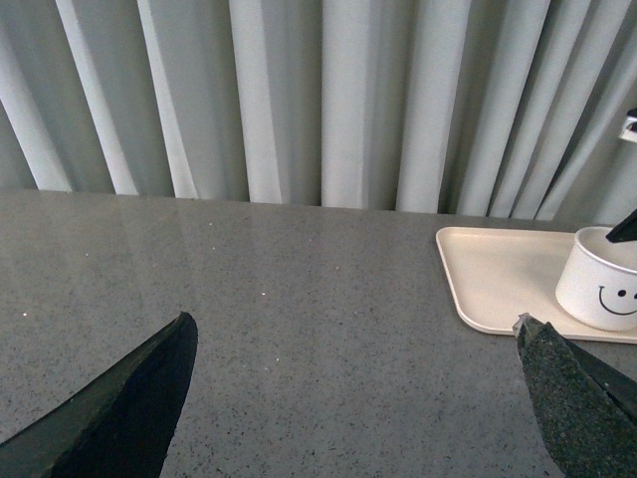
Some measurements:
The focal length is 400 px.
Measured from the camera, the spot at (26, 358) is 400 millimetres away.
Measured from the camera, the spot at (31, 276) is 525 millimetres away.
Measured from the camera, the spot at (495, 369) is 390 millimetres away.
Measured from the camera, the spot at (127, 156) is 693 millimetres away.
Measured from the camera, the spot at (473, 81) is 582 millimetres away.
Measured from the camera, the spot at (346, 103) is 601 millimetres away.
